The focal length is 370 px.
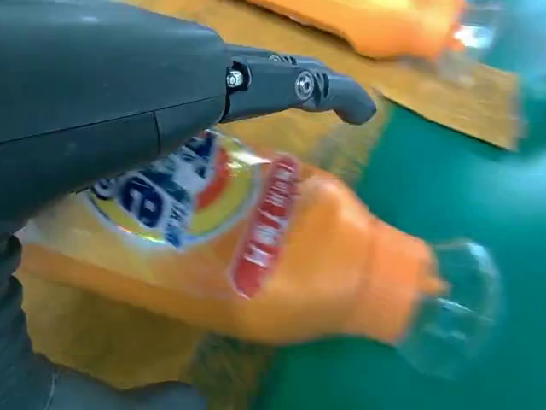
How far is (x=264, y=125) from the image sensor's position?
0.862 ft

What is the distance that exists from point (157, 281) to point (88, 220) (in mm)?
35

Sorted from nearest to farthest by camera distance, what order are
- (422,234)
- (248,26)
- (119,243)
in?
(119,243) < (422,234) < (248,26)

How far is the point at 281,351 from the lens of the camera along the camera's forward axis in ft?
0.585

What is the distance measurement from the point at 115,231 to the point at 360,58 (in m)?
0.273

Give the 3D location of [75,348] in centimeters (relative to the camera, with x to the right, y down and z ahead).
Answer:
(-9.2, 6.6, 16.8)

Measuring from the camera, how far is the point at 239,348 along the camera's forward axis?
0.177m

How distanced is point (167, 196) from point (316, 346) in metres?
0.106

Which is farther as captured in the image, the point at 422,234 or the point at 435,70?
the point at 435,70

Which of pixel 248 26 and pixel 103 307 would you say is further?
pixel 248 26

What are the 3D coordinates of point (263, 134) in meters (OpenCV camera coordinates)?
(-0.007, -0.050, 0.259)

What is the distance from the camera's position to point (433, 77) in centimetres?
32.4

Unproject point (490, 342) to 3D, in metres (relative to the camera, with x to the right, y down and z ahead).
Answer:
(0.120, 0.076, 0.198)

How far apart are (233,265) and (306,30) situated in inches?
10.97

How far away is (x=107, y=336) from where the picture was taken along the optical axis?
172 millimetres

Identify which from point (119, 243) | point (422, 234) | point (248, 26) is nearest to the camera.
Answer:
point (119, 243)

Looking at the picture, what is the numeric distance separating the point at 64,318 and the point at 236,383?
88 millimetres

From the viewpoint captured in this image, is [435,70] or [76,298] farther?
[435,70]

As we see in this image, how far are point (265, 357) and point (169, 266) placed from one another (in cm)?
7.2

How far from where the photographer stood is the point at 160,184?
0.140m

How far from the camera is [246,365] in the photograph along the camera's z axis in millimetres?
173

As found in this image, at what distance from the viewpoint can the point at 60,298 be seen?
179mm

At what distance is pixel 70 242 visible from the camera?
5.42 inches
